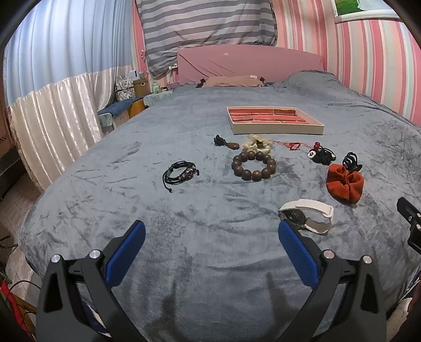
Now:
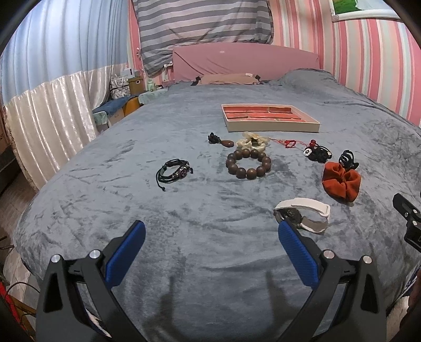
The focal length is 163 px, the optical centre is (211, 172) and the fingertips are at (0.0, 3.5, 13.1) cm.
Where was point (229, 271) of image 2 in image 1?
[234, 270]
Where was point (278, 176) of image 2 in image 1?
[282, 178]
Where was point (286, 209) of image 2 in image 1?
[291, 211]
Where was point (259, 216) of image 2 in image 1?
[263, 218]
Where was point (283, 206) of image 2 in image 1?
[287, 207]
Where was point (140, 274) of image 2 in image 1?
[147, 273]
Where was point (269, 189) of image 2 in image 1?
[274, 191]
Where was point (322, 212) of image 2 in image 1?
[326, 213]
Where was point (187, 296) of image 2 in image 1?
[193, 295]
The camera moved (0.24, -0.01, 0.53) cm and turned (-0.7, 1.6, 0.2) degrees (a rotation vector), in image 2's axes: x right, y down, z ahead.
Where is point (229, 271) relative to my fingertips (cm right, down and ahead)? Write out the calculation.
Same point in image 1: (234, 270)
Lens distortion: too large to triangulate
Depth ≈ 16.0 cm
Right of the camera ≈ 2.1 cm
Down from the camera ≈ 11.3 cm
Offset = (right, down, depth) - fingertips = (2.1, 11.3, 16.0) - (0.0, 3.5, 13.1) = (2.1, 7.8, 2.9) cm
Between the fingers? no
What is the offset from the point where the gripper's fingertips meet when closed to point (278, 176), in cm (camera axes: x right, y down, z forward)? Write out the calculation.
Same point in image 1: (282, 178)
Lens distortion: small
With the camera's turn undone = (282, 178) rotated by (0.7, -1.6, -0.2) degrees = (277, 176)
Disparity in x = 277 - 278 = -1 px, too small to triangulate
Depth ≈ 29.3 cm
Right of the camera ≈ 12.8 cm
Down from the camera ≈ 0.7 cm
Offset = (right, down, depth) - fingertips = (12.8, 0.7, 29.3) - (0.0, 3.5, 13.1) = (12.8, -2.8, 16.2) cm
Between the fingers? no
